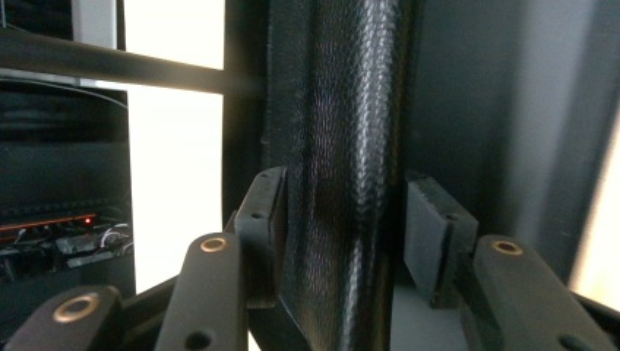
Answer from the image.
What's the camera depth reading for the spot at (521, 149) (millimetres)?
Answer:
114 millimetres
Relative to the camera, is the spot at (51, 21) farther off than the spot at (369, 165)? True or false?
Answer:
true
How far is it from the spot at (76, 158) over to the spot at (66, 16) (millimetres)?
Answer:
557 millimetres
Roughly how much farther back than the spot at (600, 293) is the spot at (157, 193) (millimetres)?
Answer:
207 millimetres
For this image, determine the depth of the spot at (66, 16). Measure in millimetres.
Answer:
1236 millimetres
